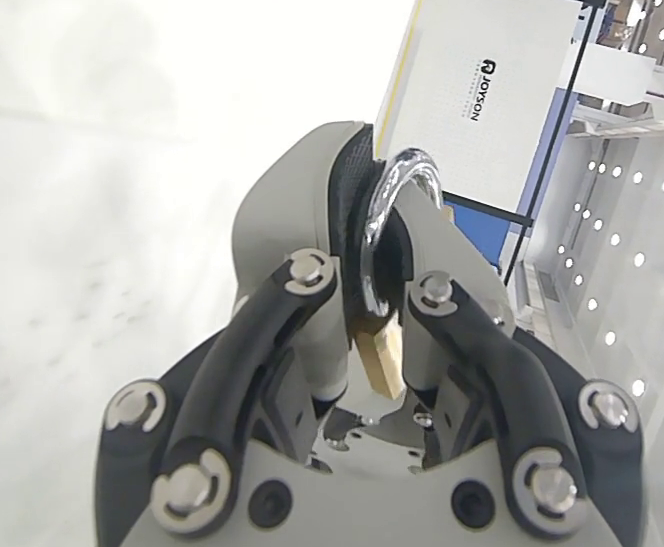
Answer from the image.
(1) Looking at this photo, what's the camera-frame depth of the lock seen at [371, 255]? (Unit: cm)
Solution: 11.2
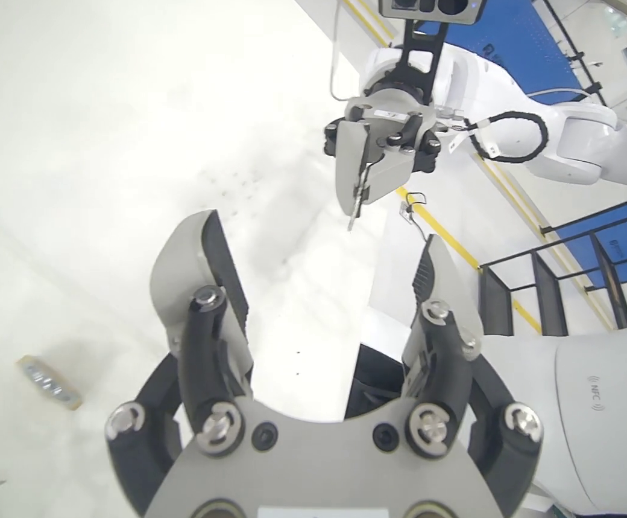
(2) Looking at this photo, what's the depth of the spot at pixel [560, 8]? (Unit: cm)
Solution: 319.6
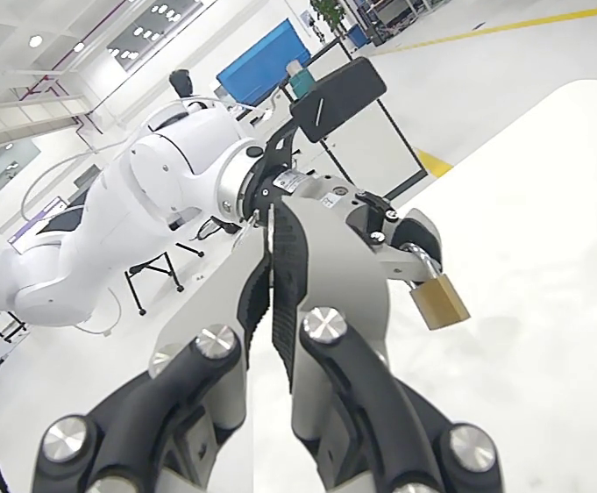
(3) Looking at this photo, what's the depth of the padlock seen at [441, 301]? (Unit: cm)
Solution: 32.1
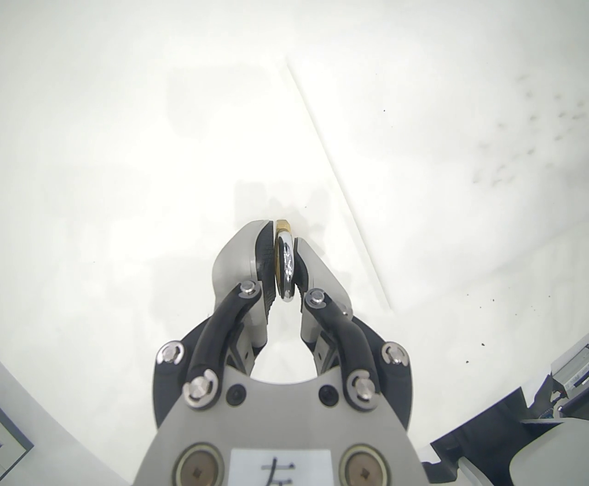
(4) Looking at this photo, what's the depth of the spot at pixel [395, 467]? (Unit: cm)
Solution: 4.6
